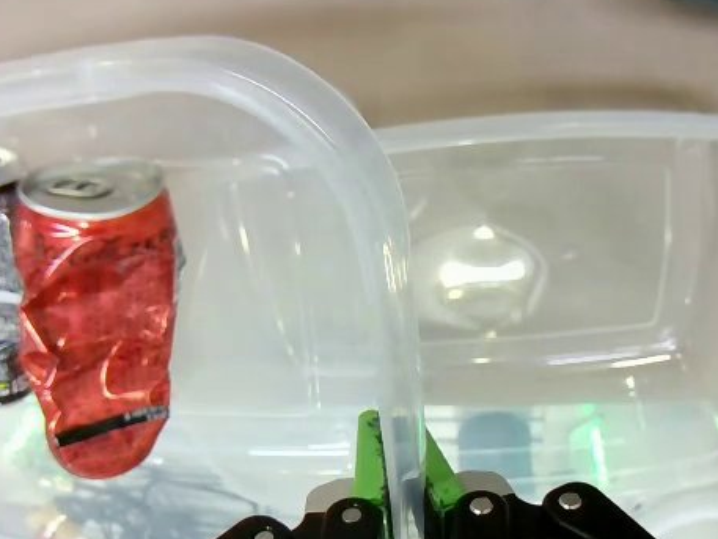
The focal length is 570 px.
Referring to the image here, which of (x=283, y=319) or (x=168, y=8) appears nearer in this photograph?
(x=168, y=8)

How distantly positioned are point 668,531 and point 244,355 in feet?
1.230

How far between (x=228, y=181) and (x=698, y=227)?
10.83 inches

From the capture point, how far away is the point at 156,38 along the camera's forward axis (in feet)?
0.971

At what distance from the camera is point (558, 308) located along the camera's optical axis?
0.335m

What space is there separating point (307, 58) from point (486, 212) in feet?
0.428

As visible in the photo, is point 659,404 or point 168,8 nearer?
point 168,8

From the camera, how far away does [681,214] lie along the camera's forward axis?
0.301 metres

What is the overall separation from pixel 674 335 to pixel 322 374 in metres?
0.233

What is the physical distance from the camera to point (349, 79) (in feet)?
0.972

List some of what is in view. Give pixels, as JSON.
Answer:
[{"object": "crushed red can", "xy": [98, 322]}]

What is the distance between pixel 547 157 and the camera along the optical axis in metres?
0.298

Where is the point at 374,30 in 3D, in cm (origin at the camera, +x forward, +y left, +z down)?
(28.2, -0.7, -12.6)

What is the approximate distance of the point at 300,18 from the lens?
28.3 cm

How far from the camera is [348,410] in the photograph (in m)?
0.350

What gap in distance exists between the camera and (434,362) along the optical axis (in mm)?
345

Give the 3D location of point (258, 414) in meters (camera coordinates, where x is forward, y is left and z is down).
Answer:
(0.364, 0.067, 0.095)

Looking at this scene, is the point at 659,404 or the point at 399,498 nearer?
the point at 399,498
